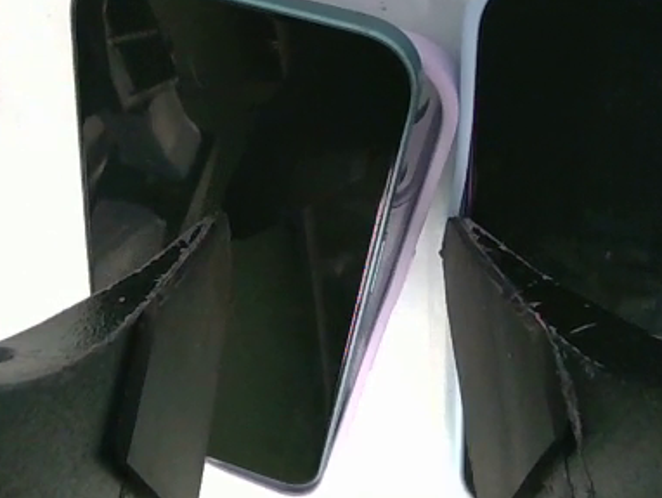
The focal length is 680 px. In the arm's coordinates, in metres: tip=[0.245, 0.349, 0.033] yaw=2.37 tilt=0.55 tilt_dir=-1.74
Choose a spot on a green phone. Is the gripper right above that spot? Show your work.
Green phone: at (234, 169)
Spot straight below the gripper: (336, 232)
Offset right in the image ≈ -0.022 m
Offset up in the image ≈ 0.014 m
Image right, in the arm's axes = (cos(yaw), sin(yaw)) = (cos(2.37), sin(2.37)) = (-0.717, 0.697)
Image up, in the arm's axes = (-sin(yaw), cos(yaw)) = (-0.697, -0.717)
Move = offset right × image right + offset up × image up = -0.022 × (-0.717, 0.697) + 0.014 × (-0.697, -0.717) = (0.006, -0.025) m
New position = tip + move = (0.245, 0.349) + (0.006, -0.025) = (0.251, 0.324) m
Distance to move = √(0.006² + (-0.025)²) = 0.026 m
Lined up (within 0.02 m)? 0.026 ≥ 0.02, so no
